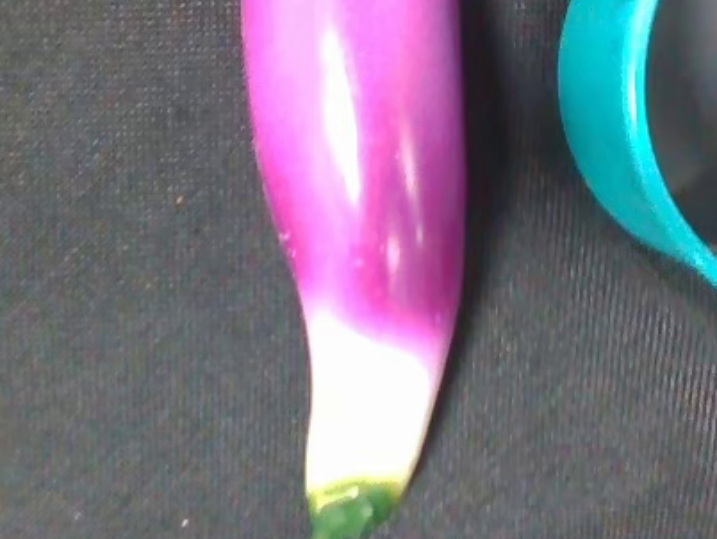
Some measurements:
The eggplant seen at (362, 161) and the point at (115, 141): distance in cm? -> 7.8 cm.
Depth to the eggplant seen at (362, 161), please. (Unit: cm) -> 23.5 cm.
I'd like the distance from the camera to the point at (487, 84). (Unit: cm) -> 28.0 cm.
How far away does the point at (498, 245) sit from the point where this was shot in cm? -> 29.0 cm.
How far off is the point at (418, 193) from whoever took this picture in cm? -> 24.2 cm.
